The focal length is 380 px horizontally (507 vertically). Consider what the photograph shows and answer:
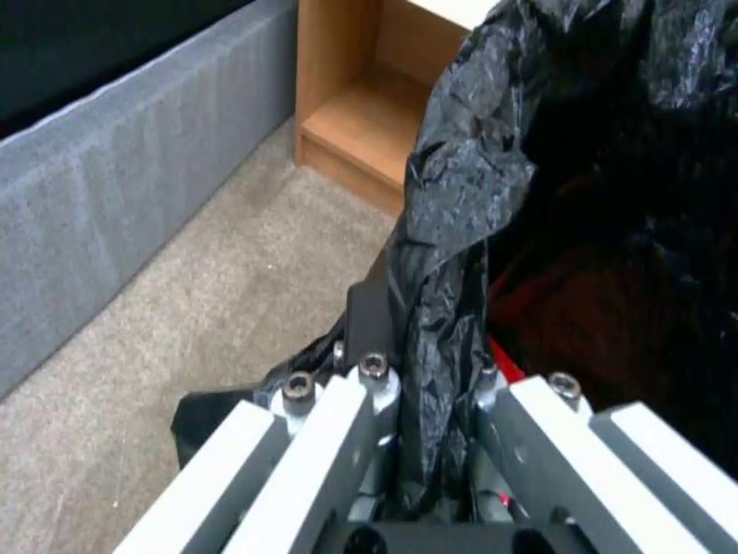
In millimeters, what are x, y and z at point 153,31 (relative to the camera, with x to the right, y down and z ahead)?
(-269, -227, 459)

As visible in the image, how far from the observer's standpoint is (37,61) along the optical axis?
0.360 meters

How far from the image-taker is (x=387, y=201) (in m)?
0.655

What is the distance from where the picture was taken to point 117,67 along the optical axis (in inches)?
17.10

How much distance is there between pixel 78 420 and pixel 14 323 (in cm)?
9.9

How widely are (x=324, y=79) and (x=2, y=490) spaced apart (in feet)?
1.954

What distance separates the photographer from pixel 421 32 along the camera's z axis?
2.570 feet

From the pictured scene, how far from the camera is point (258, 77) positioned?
0.627 metres

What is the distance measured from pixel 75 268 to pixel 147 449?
0.585 feet

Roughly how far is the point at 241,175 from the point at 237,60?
0.144 m

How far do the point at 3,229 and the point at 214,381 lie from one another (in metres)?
0.229

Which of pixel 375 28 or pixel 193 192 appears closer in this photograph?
pixel 193 192

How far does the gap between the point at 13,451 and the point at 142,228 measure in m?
0.225

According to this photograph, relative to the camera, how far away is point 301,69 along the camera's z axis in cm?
60.9

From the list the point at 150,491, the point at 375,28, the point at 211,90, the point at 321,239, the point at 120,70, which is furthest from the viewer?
the point at 375,28

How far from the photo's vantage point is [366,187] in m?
0.667

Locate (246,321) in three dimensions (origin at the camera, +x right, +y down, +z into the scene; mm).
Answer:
(-168, 46, 508)

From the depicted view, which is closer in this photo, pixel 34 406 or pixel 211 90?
pixel 34 406

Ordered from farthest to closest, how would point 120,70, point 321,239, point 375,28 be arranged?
1. point 375,28
2. point 321,239
3. point 120,70

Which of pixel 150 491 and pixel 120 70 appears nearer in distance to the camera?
pixel 150 491

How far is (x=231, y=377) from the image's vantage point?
0.463 metres

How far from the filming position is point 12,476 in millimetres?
372

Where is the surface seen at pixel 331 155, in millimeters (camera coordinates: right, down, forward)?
(-68, -162, 672)
